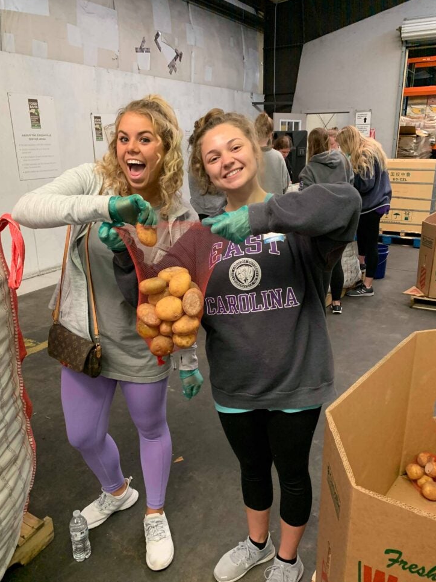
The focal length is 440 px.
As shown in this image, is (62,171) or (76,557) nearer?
(76,557)

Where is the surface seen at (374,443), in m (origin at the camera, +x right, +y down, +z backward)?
(0.39, 0.38, -1.09)

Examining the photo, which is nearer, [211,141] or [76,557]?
[211,141]

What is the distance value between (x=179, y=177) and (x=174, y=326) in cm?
47

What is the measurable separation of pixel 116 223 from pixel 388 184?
11.1 feet

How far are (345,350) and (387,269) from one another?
86.5 inches

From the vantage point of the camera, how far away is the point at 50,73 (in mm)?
4390

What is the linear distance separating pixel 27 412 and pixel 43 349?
186cm

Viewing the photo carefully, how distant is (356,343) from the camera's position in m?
3.16

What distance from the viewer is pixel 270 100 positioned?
8.30 m

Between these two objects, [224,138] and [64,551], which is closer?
[224,138]

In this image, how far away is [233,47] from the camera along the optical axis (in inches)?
289

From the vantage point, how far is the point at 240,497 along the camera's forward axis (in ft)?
5.92

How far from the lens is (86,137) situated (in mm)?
4889

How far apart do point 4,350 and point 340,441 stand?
886 mm

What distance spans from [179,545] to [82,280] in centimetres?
102

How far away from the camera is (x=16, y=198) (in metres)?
4.34

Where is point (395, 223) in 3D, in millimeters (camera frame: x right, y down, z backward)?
(2305, -880, -5771)

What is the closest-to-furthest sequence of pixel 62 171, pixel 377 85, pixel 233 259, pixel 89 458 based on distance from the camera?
1. pixel 233 259
2. pixel 89 458
3. pixel 62 171
4. pixel 377 85

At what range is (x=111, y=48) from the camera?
16.7 feet

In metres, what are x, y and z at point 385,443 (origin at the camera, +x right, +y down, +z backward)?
(0.46, 0.42, -1.21)

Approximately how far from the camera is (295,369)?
1127 mm

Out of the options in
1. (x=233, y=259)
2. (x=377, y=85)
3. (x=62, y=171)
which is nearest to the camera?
(x=233, y=259)
